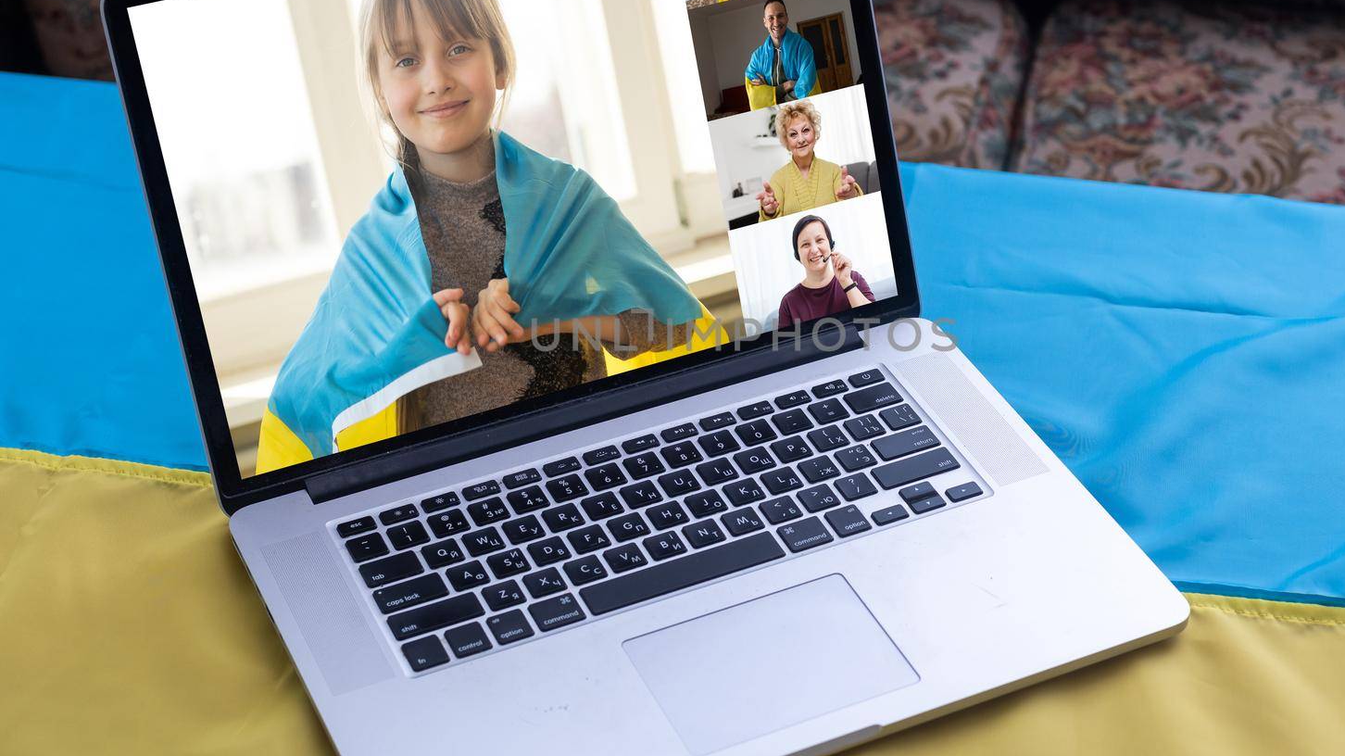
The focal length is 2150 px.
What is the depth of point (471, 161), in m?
0.992
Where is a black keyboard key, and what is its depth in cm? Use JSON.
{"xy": [681, 573], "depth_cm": 94.0}
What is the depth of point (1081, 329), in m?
1.130
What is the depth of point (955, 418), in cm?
102.5
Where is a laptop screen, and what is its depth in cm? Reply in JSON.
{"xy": [515, 159], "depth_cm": 100.1}
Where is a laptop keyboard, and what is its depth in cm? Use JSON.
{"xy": [647, 515], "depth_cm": 96.5}
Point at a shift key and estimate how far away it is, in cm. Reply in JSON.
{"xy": [434, 616], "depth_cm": 91.8}
